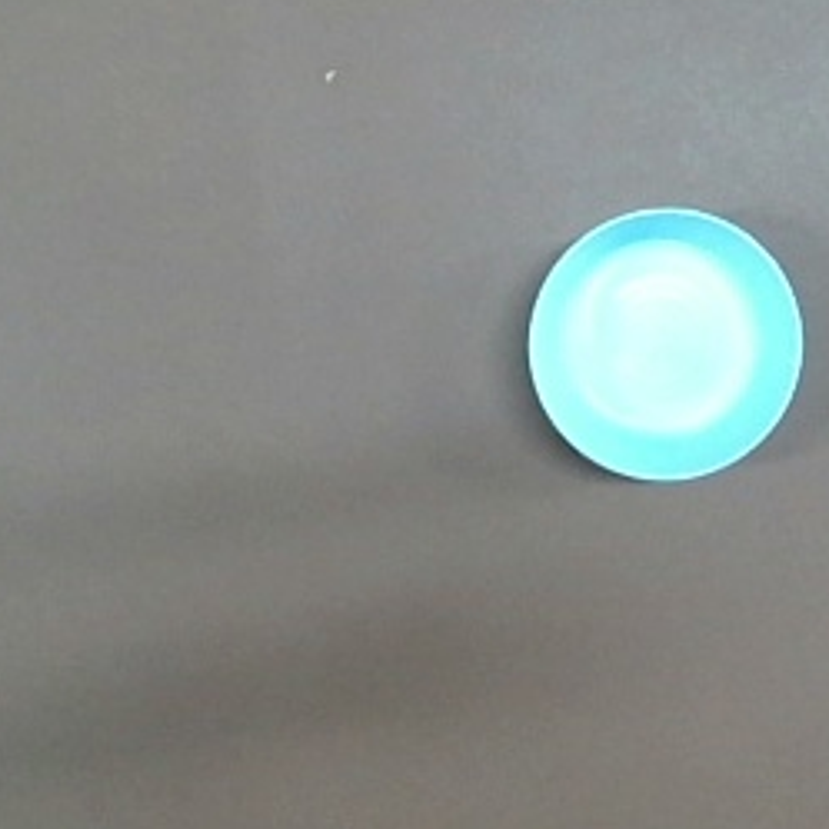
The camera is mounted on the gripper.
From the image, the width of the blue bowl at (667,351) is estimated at 12.3 cm.
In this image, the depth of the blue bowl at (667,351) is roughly 59.2 cm.
